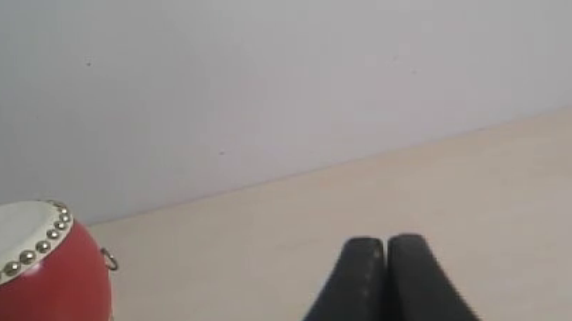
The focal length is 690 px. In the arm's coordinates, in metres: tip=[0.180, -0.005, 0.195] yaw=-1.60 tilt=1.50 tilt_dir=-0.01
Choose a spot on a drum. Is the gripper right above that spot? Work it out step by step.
Drum: at (10, 306)
Where the gripper would land: below the picture
Offset right in the picture ≈ -0.266 m
Offset up in the picture ≈ 0.255 m
Picture right, in the arm's axes = (cos(yaw), sin(yaw)) = (cos(-1.60), sin(-1.60)) = (-0.029, -1.000)
Picture up, in the arm's axes = (-sin(yaw), cos(yaw)) = (1.000, -0.029)
Move = offset right × picture right + offset up × picture up = -0.266 × (-0.029, -1.000) + 0.255 × (1.000, -0.029) = (0.263, 0.259) m
New position = tip + move = (0.180, -0.005) + (0.263, 0.259) = (0.443, 0.254) m
Length of the move = √(0.263² + 0.259²) = 0.369 m
Lined up (within 0.02 m)? 0.369 ≥ 0.02, so no
